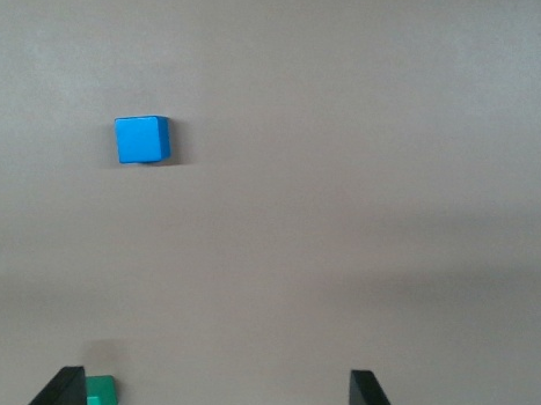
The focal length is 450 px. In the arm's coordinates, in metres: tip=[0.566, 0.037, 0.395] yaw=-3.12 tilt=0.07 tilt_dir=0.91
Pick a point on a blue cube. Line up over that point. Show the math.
Blue cube: pixel (141, 139)
Going straight down, the gripper lands at: (253, 213)
Error right in the picture ≈ -0.120 m
Error up in the picture ≈ 0.091 m
Picture right, in the arm's axes = (cos(yaw), sin(yaw)) = (cos(-3.12), sin(-3.12)) = (-1.000, -0.022)
Picture up, in the arm's axes = (-sin(yaw), cos(yaw)) = (0.022, -1.000)
Move = error right × picture right + error up × picture up = -0.120 × (-1.000, -0.022) + 0.091 × (0.022, -1.000) = (0.122, -0.088) m
Target = tip + move = (0.566, 0.037) + (0.122, -0.088) = (0.688, -0.051) m
Distance to move = √(0.122² + (-0.088)²) = 0.150 m
Lined up before moving (within 0.02 m)? 0.150 ≥ 0.02, so no
